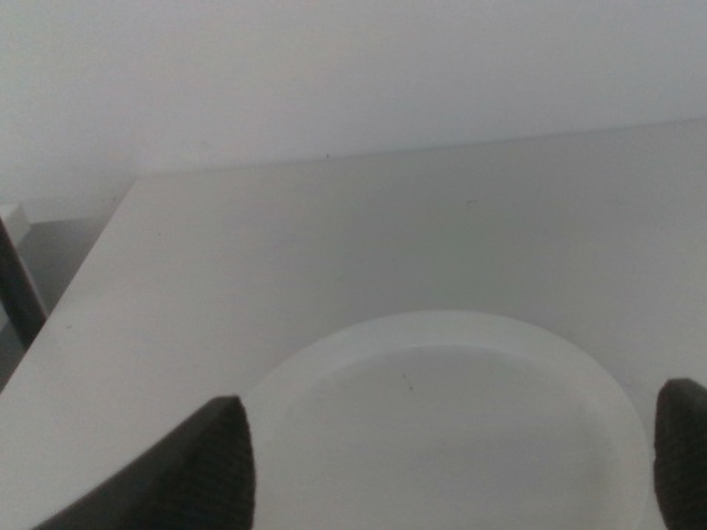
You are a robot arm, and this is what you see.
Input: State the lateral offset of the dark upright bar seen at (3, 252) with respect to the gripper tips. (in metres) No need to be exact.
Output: left 0.26 m
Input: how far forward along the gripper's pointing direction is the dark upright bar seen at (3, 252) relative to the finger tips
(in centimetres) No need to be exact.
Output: 28 cm
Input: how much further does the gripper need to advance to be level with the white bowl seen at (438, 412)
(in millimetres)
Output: 177 mm
